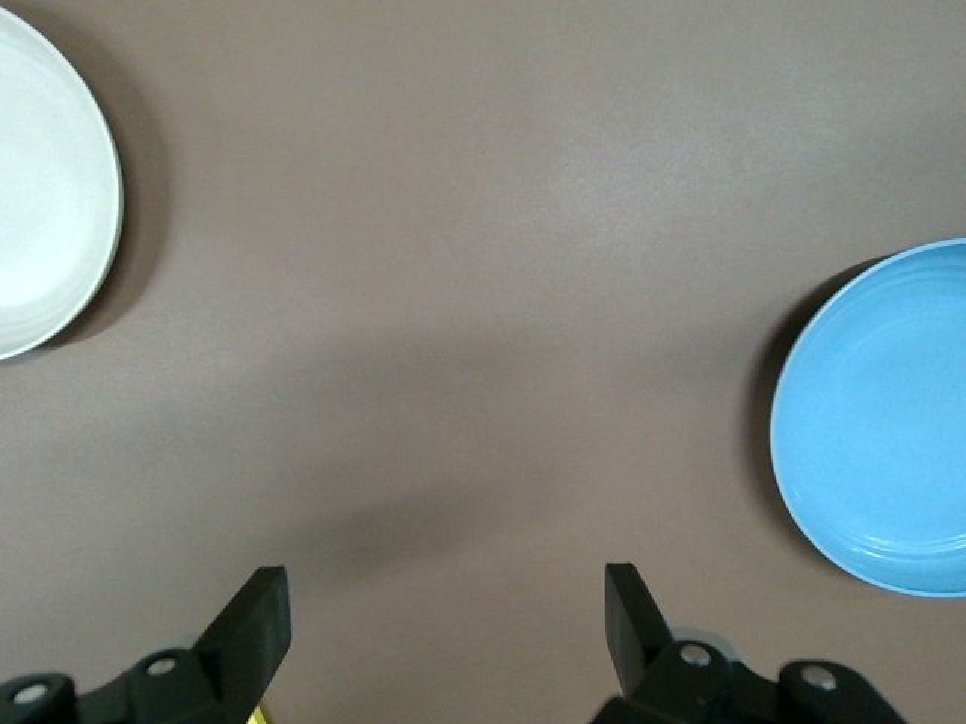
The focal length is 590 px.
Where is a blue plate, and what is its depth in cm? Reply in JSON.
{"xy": [870, 395], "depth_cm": 32.9}
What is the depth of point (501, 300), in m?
0.336
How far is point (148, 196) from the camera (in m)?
0.336
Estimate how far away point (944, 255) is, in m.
0.309
